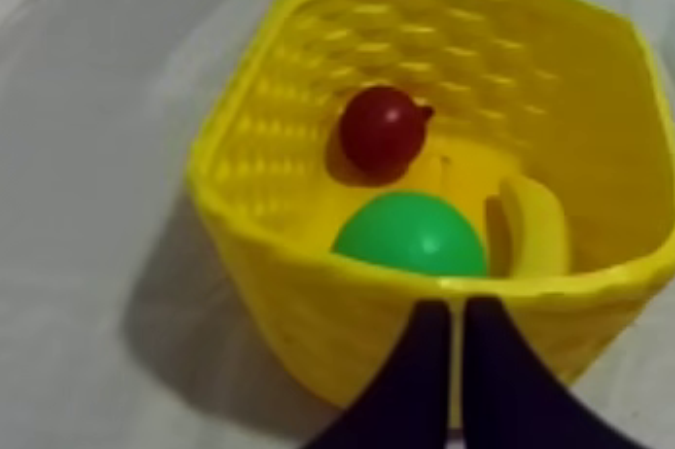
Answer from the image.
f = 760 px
How wide does the red fruit seen at <382, 119> measure, in centimetres? Number only.
4.5
